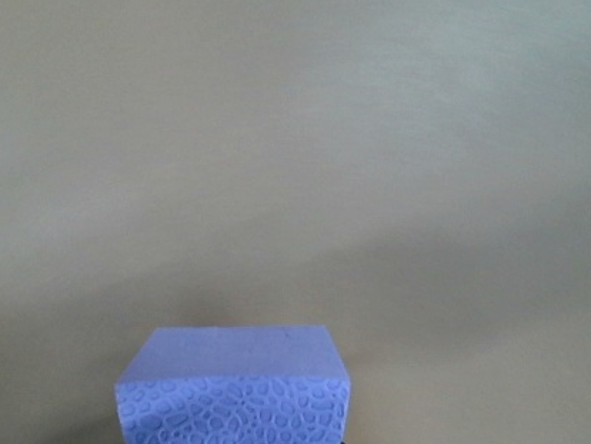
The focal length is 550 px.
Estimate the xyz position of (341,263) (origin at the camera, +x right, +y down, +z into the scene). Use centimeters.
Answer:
(2.5, 2.3, 29.7)

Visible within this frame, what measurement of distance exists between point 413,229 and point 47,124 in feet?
0.661

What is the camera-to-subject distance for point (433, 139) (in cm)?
29.4

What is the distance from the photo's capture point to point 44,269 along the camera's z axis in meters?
0.295

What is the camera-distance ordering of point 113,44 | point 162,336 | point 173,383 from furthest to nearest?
point 113,44 > point 162,336 > point 173,383

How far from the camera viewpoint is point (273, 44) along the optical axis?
0.955 feet

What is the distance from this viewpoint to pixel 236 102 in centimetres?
29.2

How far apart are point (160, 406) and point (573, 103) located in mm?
261

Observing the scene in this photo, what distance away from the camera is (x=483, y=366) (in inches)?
11.85

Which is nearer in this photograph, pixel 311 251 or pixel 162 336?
pixel 162 336

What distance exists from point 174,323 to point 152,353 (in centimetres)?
14.2

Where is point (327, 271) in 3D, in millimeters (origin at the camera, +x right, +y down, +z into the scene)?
(17, 27, 297)

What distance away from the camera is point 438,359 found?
301mm

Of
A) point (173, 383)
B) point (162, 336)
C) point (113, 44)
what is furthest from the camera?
point (113, 44)

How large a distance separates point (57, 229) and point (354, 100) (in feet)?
0.565

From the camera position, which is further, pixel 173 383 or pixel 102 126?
pixel 102 126

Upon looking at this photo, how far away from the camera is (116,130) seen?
0.958 feet

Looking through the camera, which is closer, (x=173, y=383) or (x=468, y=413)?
(x=173, y=383)

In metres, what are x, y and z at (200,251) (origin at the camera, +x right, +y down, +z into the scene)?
(-0.051, 0.016, 0.296)

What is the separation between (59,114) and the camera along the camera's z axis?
0.956ft

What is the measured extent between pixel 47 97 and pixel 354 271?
18.7cm

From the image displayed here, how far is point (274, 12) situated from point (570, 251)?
19.9 centimetres

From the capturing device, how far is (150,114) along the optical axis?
29.2 cm
